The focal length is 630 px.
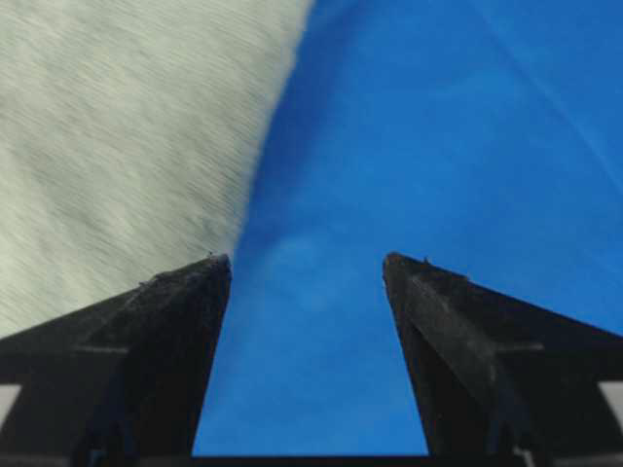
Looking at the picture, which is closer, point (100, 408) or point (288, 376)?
point (100, 408)

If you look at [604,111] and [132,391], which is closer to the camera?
[132,391]

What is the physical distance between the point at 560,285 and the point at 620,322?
35 mm

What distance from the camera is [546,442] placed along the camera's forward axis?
7.7 cm

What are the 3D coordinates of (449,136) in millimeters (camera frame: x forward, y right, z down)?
(312, 70, -52)

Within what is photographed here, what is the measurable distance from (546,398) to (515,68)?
0.27 meters

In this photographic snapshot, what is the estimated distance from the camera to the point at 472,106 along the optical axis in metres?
0.31

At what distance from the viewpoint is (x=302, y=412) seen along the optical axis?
30.2 centimetres

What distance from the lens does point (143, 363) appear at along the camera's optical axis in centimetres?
9.4

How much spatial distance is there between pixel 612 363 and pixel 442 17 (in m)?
0.27

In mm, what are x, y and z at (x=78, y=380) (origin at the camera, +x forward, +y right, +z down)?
(81, -29, 18)

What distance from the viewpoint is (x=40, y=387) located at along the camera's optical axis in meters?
0.08

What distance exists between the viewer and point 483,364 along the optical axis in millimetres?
90

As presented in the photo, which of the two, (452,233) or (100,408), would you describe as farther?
(452,233)

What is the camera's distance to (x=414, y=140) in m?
0.31

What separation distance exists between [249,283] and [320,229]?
0.04m

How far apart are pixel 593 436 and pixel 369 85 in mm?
256

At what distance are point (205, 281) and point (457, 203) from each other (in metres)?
0.21

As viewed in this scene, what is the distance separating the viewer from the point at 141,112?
0.853 feet

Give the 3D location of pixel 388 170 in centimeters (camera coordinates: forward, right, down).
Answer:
(31.0, 4.0, -3.5)

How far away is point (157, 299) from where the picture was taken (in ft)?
0.37
